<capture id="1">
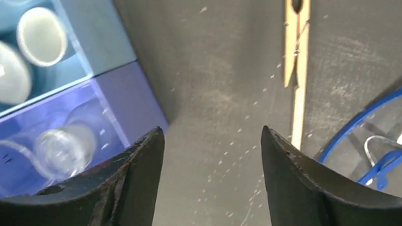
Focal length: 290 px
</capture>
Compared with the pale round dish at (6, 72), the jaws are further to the right in the image.
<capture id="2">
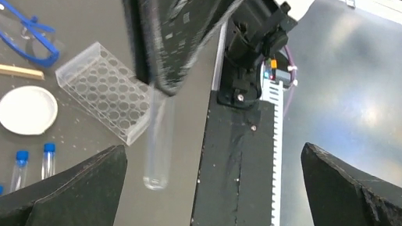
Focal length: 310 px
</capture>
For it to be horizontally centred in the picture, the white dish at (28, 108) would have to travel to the right.
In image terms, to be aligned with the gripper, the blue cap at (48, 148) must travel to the right.
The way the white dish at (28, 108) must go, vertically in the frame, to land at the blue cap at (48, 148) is down.
